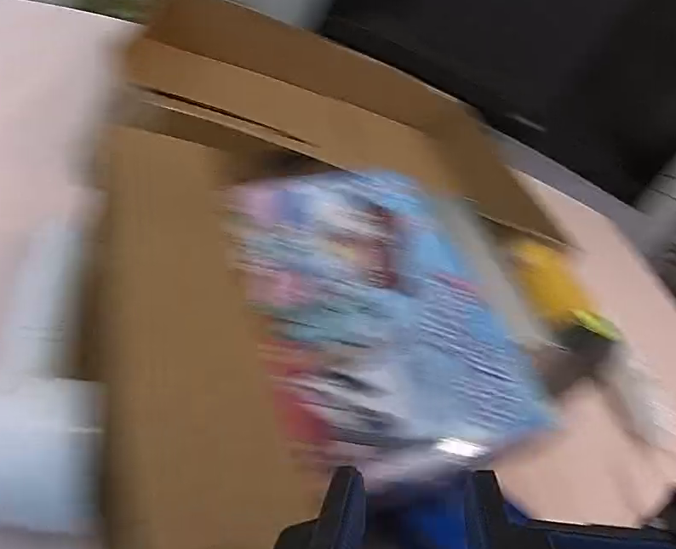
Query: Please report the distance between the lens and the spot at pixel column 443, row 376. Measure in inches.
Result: 8.5
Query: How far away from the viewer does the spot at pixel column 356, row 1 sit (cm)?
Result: 94.4
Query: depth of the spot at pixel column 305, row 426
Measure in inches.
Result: 7.4
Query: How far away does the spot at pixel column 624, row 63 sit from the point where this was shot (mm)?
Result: 1031
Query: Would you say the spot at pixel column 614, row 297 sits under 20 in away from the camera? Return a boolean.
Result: false
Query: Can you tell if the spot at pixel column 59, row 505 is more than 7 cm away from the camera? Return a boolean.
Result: true
